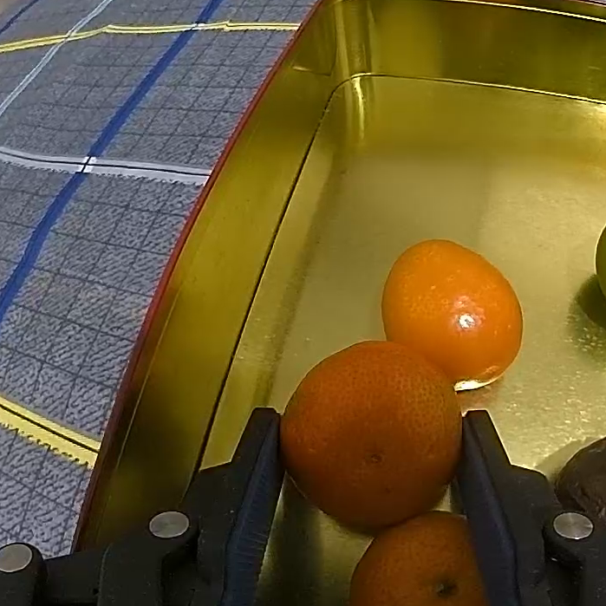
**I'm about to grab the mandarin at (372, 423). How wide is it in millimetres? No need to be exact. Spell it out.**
thirty-eight millimetres

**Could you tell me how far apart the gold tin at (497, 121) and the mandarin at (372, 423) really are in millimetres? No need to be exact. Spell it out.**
one hundred thirty-nine millimetres

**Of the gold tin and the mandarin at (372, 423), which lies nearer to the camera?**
the mandarin

